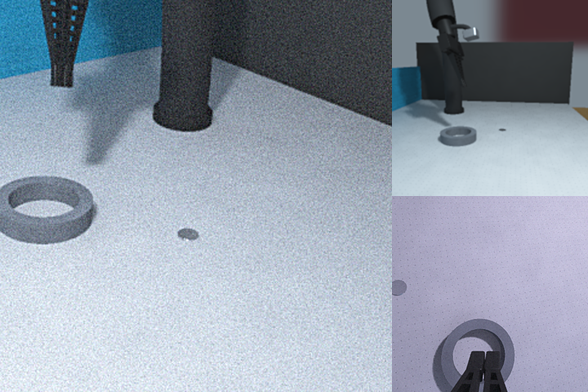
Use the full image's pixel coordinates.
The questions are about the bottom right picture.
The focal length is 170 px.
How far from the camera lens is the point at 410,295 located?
0.278 m

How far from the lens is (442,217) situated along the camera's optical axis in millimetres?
317

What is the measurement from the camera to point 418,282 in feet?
0.933

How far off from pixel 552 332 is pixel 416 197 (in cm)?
34.0

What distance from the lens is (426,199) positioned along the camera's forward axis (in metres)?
0.319

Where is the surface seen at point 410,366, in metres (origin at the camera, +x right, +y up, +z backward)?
(-0.114, -0.104, -0.256)

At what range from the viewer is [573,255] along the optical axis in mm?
352

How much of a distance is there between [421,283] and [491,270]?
4.60 inches

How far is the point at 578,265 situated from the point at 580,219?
4.37 inches

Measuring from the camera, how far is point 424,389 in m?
0.253

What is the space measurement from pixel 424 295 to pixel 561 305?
0.242m

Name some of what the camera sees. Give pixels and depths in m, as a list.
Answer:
- coin (397,287): 0.275 m

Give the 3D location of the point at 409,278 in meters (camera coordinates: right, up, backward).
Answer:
(-0.127, 0.024, -0.283)

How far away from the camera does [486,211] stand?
33.6 cm

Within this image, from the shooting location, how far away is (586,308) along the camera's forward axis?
331mm
